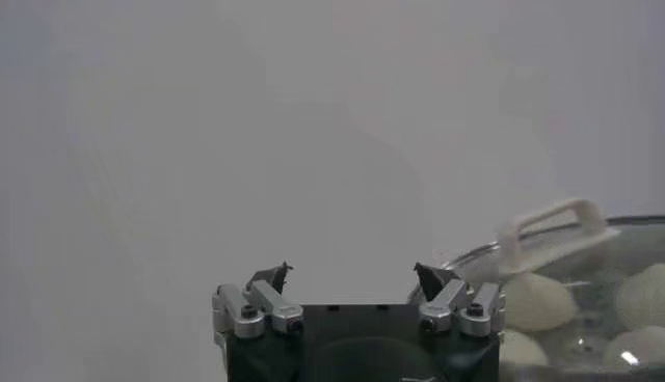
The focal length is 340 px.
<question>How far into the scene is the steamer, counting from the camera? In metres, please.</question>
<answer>0.389</answer>
